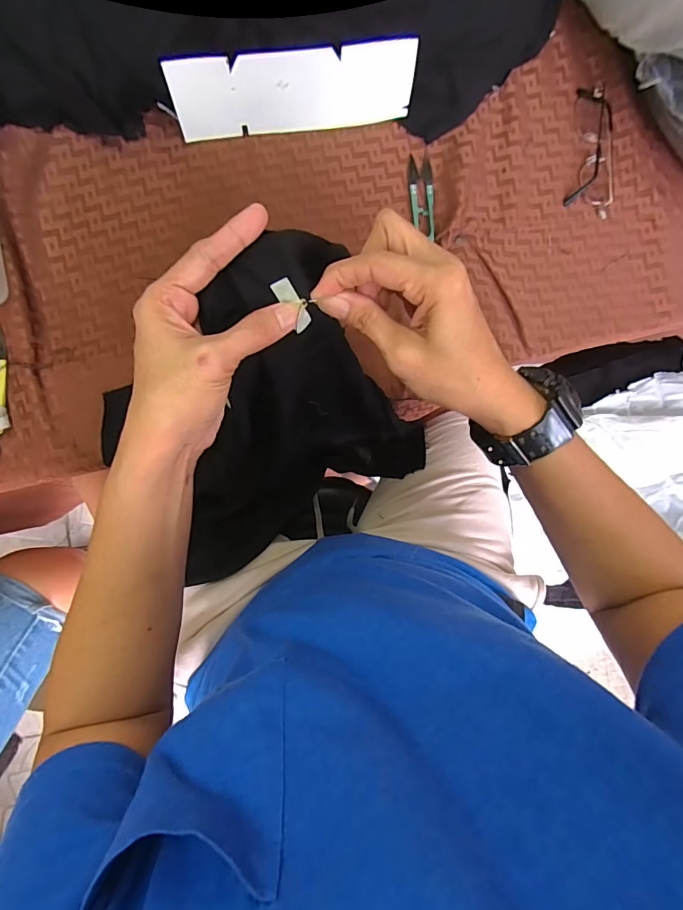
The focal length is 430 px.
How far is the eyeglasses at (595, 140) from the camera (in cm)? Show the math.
Opposite edges: (602, 86), (588, 203)
Real span: about 12.6 cm
Span in pixels = sqrt((602 - 588)^2 + (203 - 86)^2) = 118 px
Distance from the camera = focal length * real span / span in pixels = 430 * 12.6 / 118 = 45.9 cm
